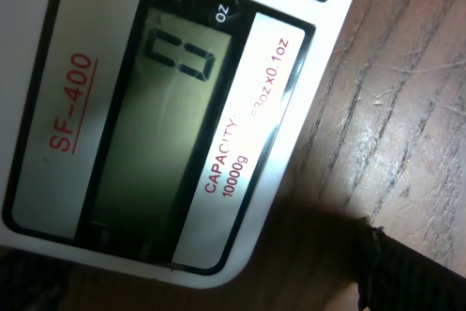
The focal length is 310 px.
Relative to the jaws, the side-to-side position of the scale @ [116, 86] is 21 millimetres left.
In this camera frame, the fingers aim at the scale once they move up.
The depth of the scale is 68 millimetres.
